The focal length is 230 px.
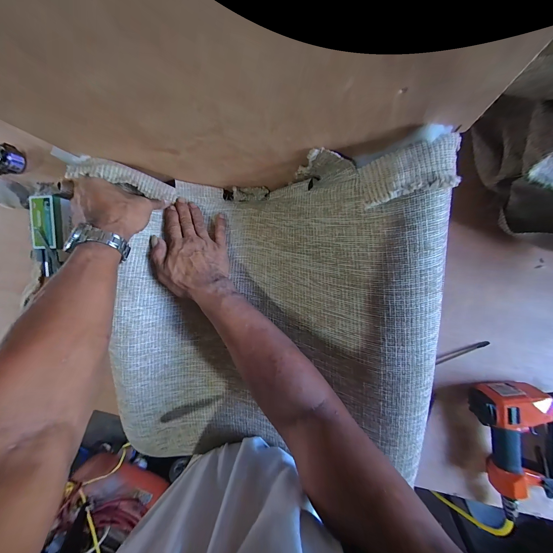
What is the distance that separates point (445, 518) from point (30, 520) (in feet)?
4.616

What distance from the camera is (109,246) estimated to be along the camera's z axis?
286 millimetres

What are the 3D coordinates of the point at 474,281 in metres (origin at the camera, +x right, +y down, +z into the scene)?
(0.373, 0.010, 0.439)

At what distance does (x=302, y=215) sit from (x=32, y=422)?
35.3 cm

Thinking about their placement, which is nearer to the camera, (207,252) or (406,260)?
(406,260)

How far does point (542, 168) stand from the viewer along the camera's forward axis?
0.350 metres

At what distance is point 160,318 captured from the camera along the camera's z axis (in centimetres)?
37.8

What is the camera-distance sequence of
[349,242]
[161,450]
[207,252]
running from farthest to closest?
[161,450] → [207,252] → [349,242]

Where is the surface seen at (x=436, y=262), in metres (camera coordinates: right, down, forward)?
(0.178, -0.016, 0.260)

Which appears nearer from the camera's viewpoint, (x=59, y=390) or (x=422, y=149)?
(x=59, y=390)

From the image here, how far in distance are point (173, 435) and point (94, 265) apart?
1.100ft

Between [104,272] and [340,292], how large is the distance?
11.32 inches

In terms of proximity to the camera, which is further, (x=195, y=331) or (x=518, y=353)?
(x=518, y=353)

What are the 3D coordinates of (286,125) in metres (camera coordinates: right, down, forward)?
(0.010, -0.158, 0.244)

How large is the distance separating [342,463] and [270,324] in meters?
0.171

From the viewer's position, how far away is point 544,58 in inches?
12.21

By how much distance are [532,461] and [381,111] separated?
26.31 inches

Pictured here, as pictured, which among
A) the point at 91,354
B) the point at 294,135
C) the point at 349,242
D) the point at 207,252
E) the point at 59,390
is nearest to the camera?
the point at 59,390

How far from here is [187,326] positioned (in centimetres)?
39.0

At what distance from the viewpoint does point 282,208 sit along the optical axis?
1.256 ft

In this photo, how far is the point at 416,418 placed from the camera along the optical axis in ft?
0.937

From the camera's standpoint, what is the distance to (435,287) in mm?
263

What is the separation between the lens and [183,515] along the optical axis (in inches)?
9.49
